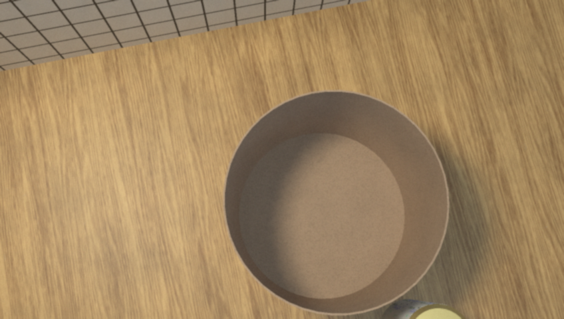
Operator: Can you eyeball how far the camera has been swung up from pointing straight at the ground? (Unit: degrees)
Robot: 11°
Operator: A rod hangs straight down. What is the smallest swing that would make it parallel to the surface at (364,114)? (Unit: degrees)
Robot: 2°
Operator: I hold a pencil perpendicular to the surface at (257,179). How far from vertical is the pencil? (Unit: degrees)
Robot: 0°
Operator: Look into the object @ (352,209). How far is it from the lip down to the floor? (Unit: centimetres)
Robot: 13.8 centimetres
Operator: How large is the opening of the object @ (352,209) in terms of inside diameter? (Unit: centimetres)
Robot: 20.5 centimetres
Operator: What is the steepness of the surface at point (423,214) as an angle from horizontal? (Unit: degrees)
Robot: 87°
